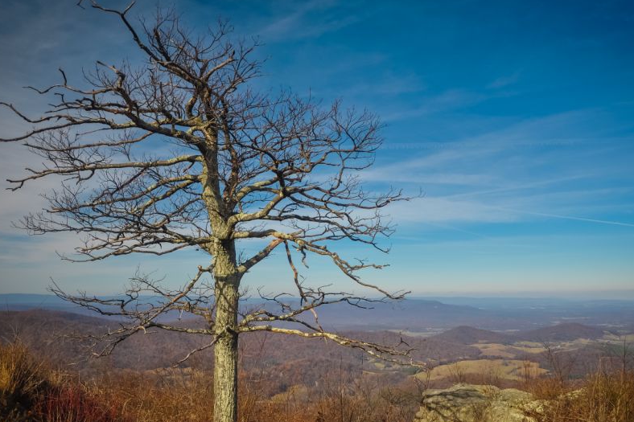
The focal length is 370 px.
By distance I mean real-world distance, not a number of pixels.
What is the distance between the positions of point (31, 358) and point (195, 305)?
5321 mm

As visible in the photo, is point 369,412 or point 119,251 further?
point 369,412

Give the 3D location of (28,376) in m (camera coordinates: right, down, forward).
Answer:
(-6.08, 3.50, 7.98)

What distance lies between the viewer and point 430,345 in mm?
65114

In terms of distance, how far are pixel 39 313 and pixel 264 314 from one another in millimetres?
46898

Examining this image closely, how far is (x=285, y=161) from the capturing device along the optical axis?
608cm

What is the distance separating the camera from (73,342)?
7067 millimetres

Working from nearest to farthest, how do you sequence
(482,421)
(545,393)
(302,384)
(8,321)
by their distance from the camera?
(482,421), (545,393), (302,384), (8,321)

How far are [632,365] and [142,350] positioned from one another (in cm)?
3888

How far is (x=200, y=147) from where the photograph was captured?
6.51 meters

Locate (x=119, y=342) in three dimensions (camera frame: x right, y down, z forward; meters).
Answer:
(-3.17, 2.11, 6.05)

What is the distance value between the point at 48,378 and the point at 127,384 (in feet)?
14.3

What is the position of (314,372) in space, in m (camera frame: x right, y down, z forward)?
(-0.13, 10.95, 25.18)

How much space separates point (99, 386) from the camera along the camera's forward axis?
449 inches

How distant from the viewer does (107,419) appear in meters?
7.92

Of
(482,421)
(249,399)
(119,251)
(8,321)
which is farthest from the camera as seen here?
(8,321)

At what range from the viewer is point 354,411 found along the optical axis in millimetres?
8215

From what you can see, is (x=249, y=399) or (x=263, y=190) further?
(x=249, y=399)

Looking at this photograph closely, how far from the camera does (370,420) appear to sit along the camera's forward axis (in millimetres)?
8601

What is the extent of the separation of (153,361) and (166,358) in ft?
5.62

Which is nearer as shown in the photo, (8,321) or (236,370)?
(236,370)

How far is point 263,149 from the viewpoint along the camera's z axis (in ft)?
18.9

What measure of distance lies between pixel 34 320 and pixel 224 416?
127 feet
